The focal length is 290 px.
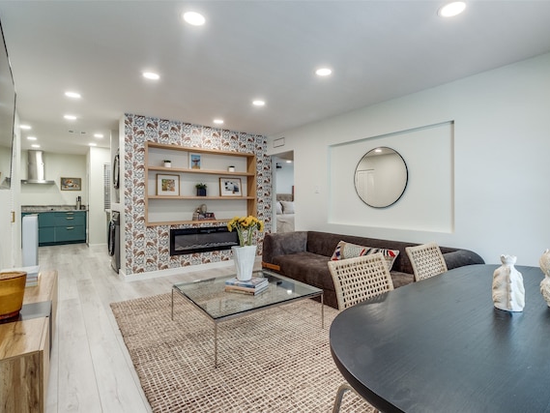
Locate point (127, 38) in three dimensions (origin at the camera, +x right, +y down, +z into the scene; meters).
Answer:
(-1.15, -1.31, 2.32)

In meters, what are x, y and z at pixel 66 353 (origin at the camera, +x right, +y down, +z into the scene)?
(-1.62, 1.14, 2.34)

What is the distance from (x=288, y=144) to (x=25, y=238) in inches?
154

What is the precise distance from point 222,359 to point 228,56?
2497 millimetres

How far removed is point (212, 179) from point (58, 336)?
338 cm

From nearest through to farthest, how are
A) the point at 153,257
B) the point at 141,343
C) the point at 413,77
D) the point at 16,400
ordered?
1. the point at 16,400
2. the point at 141,343
3. the point at 413,77
4. the point at 153,257

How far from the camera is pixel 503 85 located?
2.74 meters

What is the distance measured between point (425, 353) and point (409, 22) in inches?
86.9

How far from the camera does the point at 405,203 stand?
3.61 metres

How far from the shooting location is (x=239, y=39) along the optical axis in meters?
2.33

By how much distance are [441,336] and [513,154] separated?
8.51 feet

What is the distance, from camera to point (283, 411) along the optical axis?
1.64 metres

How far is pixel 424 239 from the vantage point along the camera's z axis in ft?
11.1

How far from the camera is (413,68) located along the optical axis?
278 cm

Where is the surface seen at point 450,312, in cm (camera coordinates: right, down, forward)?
(70, 42, 114)

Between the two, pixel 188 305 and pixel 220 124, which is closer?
pixel 188 305

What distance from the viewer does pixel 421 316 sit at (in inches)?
43.4

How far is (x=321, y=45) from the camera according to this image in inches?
94.8

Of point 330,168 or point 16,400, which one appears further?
point 330,168

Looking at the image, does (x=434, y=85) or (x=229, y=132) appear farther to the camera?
(x=229, y=132)

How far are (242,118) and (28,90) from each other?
2.57 meters

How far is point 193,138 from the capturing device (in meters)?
5.02

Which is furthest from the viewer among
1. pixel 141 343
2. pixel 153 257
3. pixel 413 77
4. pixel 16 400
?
pixel 153 257
